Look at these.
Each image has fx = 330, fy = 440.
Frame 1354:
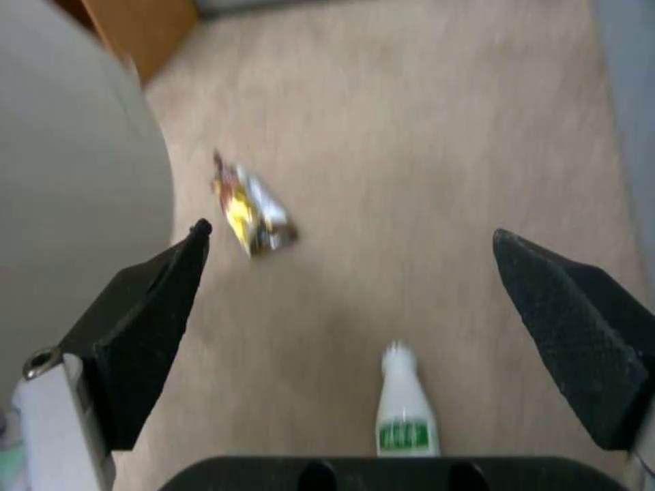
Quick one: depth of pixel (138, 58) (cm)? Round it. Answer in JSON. {"result_cm": 78}
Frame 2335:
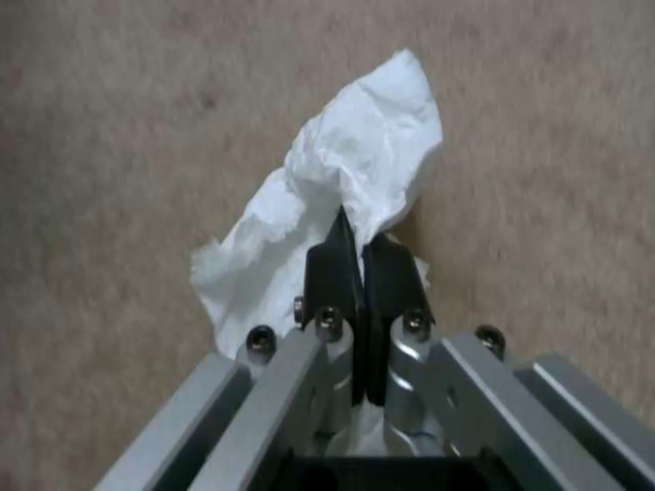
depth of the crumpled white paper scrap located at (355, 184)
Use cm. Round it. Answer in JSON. {"result_cm": 12}
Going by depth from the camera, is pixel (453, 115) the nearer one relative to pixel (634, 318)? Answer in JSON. {"result": false}
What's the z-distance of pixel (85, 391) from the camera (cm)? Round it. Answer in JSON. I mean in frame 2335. {"result_cm": 15}
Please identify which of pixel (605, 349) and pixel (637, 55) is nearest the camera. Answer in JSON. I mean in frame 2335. {"result": "pixel (605, 349)"}
